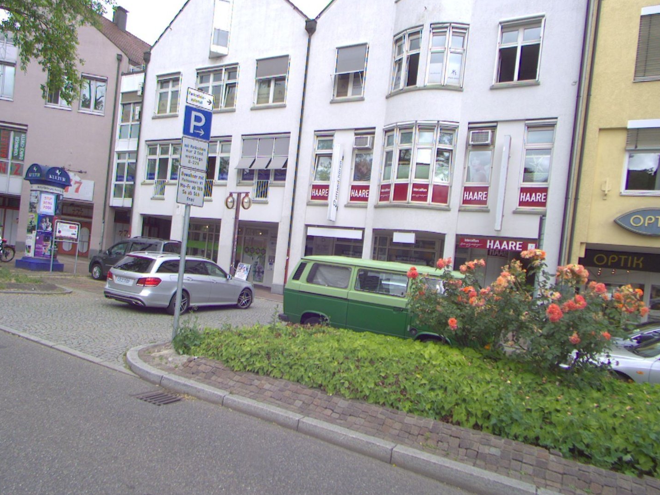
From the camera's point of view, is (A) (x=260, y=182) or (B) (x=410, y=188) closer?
(B) (x=410, y=188)

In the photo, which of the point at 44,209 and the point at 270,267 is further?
the point at 270,267

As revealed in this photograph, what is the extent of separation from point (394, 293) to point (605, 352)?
19.5ft

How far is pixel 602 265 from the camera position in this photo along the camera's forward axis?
17.1 m

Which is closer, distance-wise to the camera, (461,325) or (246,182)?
(461,325)

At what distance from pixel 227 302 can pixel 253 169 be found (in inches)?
349

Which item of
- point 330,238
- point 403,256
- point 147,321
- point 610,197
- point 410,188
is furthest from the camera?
point 330,238

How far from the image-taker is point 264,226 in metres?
22.8

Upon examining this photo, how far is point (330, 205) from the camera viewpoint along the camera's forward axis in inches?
733

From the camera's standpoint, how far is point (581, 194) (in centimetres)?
1539

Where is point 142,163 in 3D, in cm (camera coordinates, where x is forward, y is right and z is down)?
(2430, -1018, -441)

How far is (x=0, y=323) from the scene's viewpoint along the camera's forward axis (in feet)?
23.9

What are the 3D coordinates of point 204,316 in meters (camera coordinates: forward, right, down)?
(11.60, -3.29, 1.75)

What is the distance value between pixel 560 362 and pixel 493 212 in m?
12.2

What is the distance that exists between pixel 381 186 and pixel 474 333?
12627 mm

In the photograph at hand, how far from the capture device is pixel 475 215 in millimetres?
16753

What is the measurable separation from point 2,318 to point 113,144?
72.1ft

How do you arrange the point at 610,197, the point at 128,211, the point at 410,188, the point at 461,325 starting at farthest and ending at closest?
1. the point at 128,211
2. the point at 410,188
3. the point at 610,197
4. the point at 461,325

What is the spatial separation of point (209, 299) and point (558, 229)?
37.1 feet

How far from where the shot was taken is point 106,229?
2689cm

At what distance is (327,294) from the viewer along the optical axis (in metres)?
9.54

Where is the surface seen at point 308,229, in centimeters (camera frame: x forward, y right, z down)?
(1977, -97, -74)

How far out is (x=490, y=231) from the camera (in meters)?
16.5
